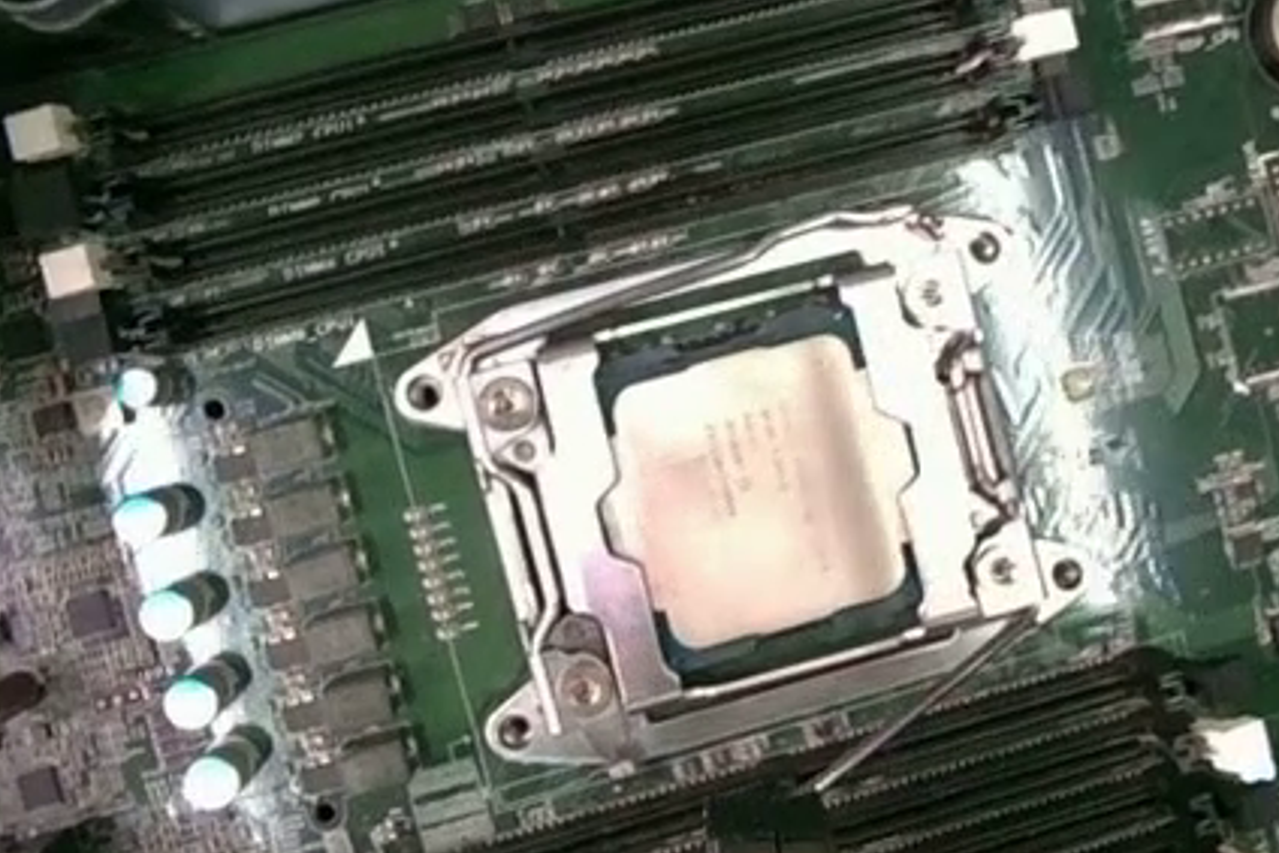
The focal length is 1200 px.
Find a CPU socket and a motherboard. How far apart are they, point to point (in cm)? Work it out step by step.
CPU socket: at (746, 453), depth ≈ 18.7 cm
Motherboard: at (345, 465), depth ≈ 18.9 cm
Difference across the image ≈ 6.3 cm
Depth difference = 18.9 - 18.7 = 0.2 cm
Distance = √(difference across the image² + depth difference²) = √(6.3² + 0.2²) = 6.3 cm
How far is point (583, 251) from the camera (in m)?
0.19
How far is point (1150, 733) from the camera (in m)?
0.20
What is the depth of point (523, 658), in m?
0.19
